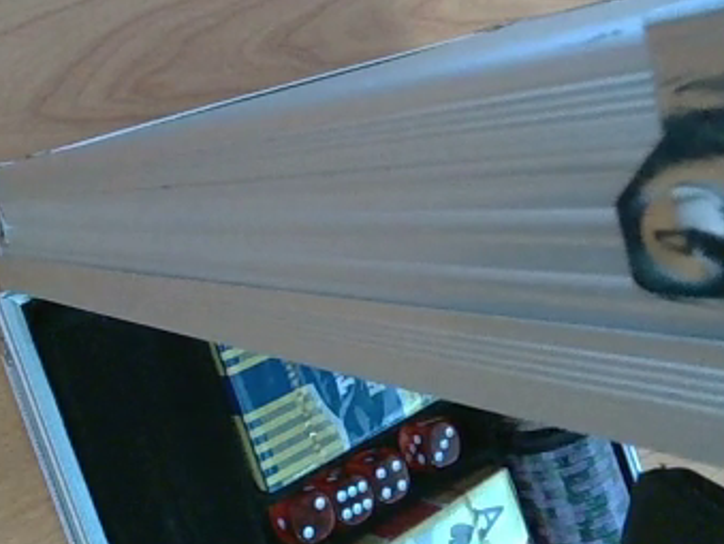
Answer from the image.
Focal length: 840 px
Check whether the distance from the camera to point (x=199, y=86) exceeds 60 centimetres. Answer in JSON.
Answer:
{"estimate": false}
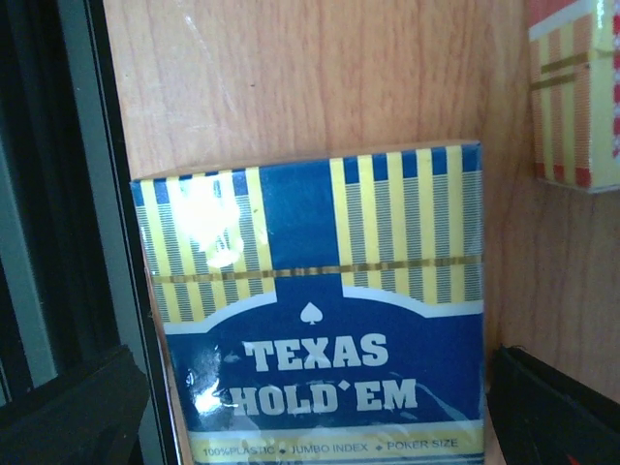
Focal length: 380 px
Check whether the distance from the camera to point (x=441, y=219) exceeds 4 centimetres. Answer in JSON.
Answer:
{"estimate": true}
